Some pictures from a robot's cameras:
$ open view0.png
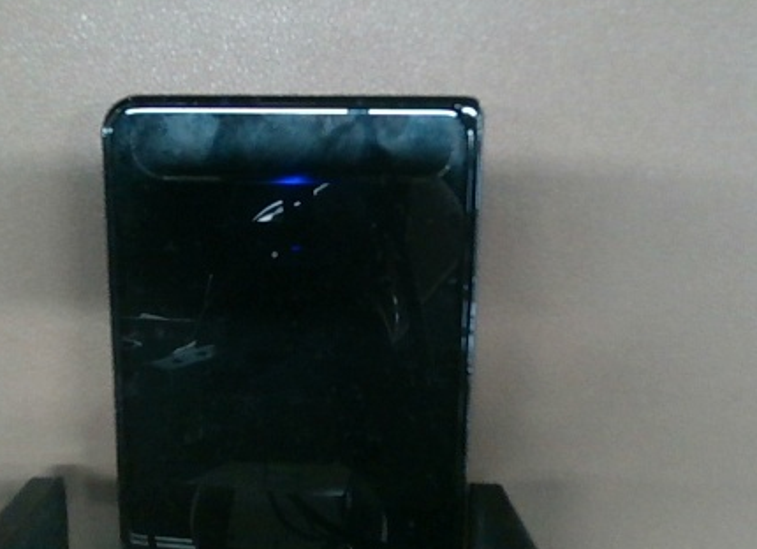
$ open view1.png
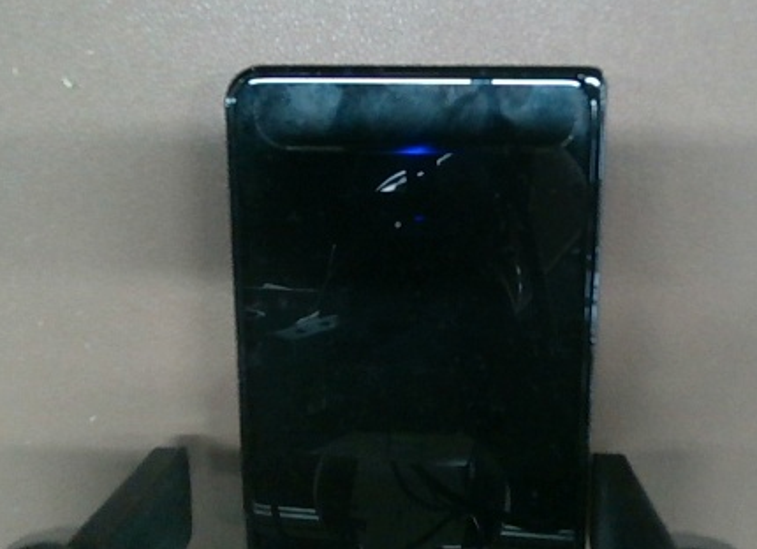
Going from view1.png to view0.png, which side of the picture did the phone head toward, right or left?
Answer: left
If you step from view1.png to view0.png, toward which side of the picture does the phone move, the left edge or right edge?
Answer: left edge
